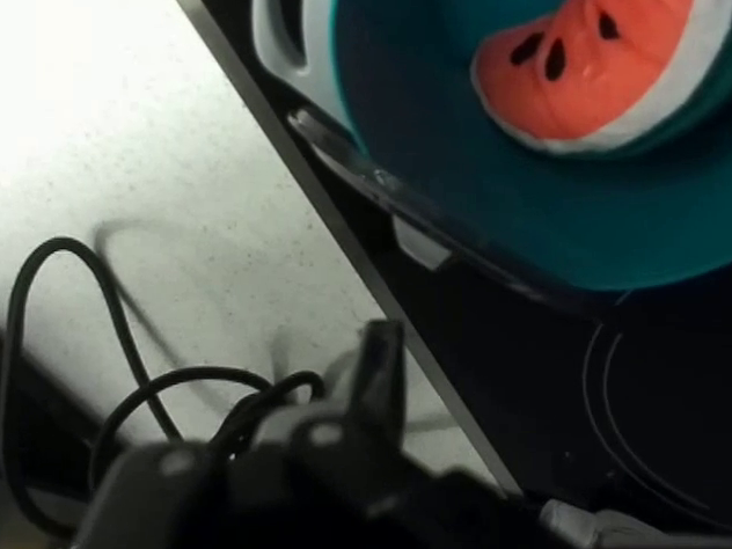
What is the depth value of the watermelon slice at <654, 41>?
I'd say 18.7 centimeters.
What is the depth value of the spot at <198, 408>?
I'd say 44.5 centimeters.
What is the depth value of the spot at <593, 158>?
I'd say 22.2 centimeters.
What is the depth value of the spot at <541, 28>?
I'd say 22.6 centimeters.
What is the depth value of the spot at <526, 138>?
I'd say 23.1 centimeters.
